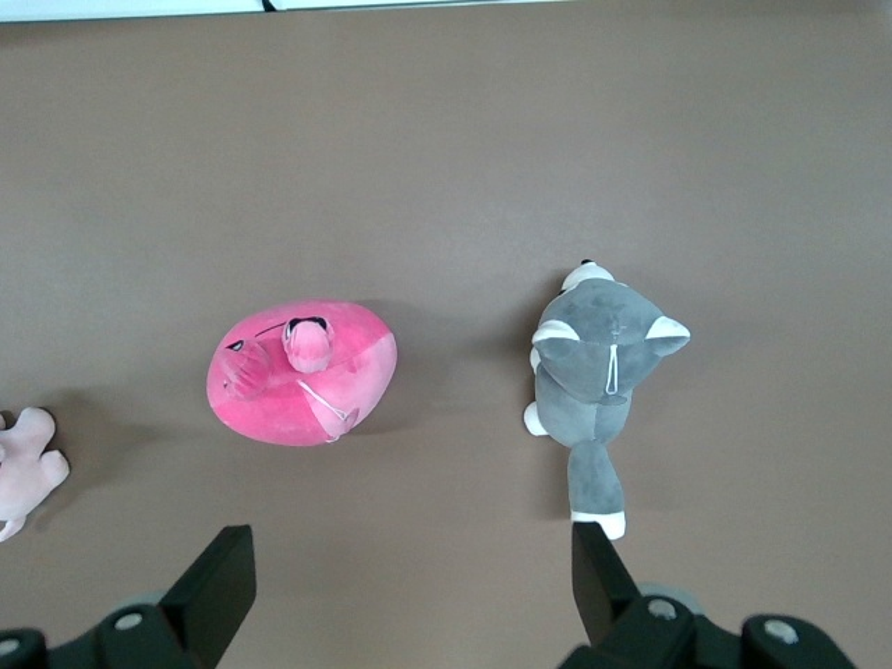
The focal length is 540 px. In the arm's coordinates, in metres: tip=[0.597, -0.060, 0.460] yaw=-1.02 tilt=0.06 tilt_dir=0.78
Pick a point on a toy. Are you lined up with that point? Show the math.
Toy: pixel (301, 370)
Spot straight below the gripper: (441, 364)
Gap right in the image ≈ -0.111 m
Gap up in the image ≈ 0.018 m
Image right, in the arm's axes = (cos(yaw), sin(yaw)) = (cos(-1.02), sin(-1.02)) = (0.523, -0.852)
Image up, in the arm's axes = (-sin(yaw), cos(yaw)) = (0.852, 0.523)
Move = gap right × image right + gap up × image up = -0.111 × (0.523, -0.852) + 0.018 × (0.852, 0.523) = (-0.043, 0.104) m
Target = tip + move = (0.597, -0.060) + (-0.043, 0.104) = (0.554, 0.044) m
Length of the move = √((-0.043)² + 0.104²) = 0.113 m
Lined up (within 0.02 m)? 0.113 ≥ 0.02, so no
